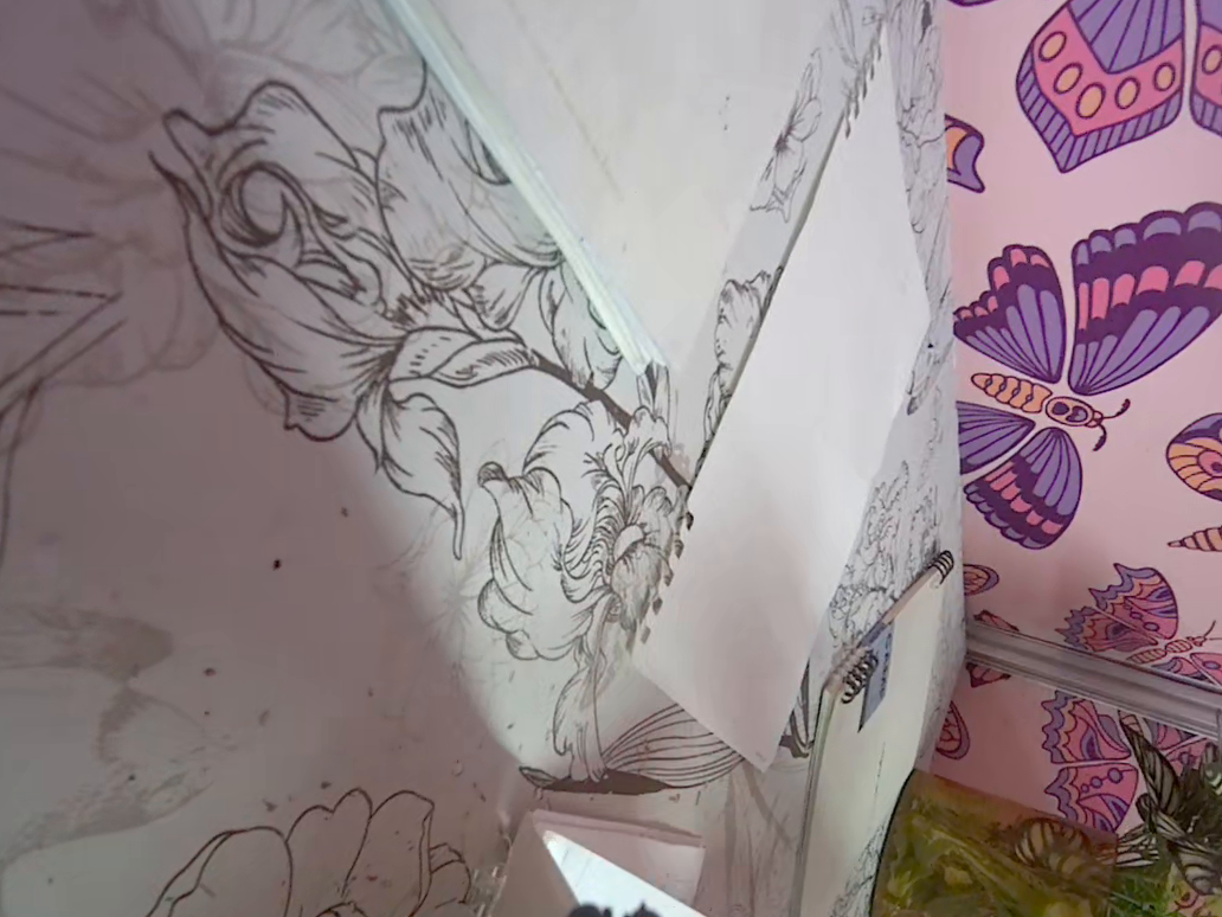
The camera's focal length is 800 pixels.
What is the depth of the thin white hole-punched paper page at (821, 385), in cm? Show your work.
Physical size ~ 25.3 cm
Opposite edges: (696, 716), (903, 171)
Size in pixels = sqrt((903 - 696)**2 + (716 - 171)**2) = 583 px
Distance = focal length * physical size / size in pixels = 800 * 25.3 / 583 = 34.7 cm
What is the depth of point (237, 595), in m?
0.13
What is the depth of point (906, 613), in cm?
54.2
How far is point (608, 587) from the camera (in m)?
0.23
